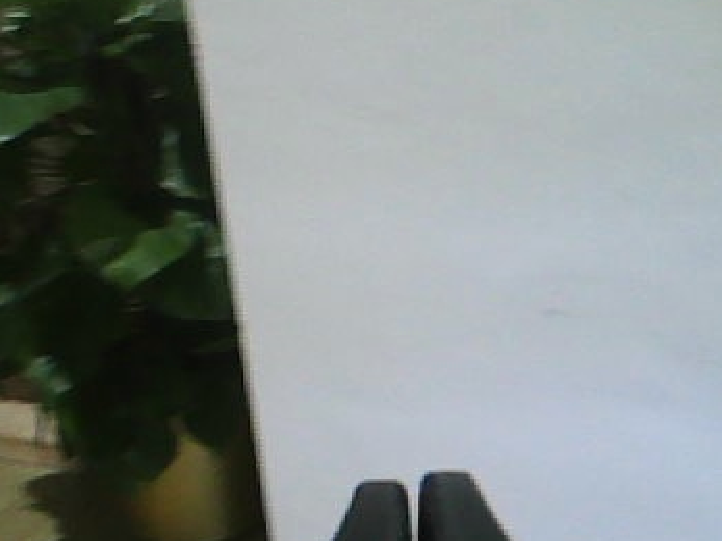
Input: How far is the spot at pixel column 198, row 275 from where the picture was taken?
Output: 1.52 metres
Input: Give me the direct distance from the spot at pixel column 677, row 144 to the spot at pixel column 379, row 500.
Output: 0.98 metres
Input: Depth-wise, which is further back, the spot at pixel column 506, row 271 or the spot at pixel column 379, row 500?
Output: the spot at pixel column 506, row 271
Input: How far from the camera would you say the spot at pixel column 217, row 390 is?
Output: 1.67 metres
